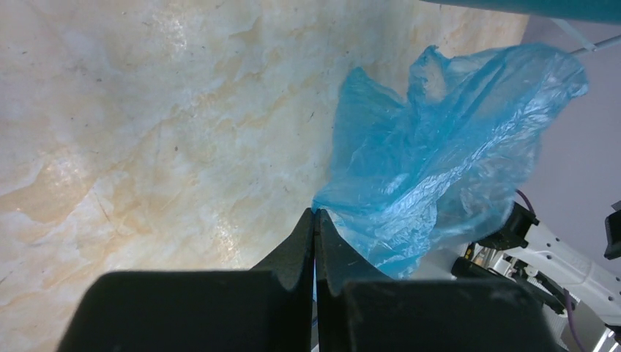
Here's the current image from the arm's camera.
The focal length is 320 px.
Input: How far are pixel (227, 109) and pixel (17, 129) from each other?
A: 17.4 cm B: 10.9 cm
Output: B
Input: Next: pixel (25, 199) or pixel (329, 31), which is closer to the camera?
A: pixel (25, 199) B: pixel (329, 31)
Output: A
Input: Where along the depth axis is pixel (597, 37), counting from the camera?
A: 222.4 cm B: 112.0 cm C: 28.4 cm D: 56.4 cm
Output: D
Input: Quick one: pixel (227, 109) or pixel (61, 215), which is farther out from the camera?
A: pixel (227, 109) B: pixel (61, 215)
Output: A
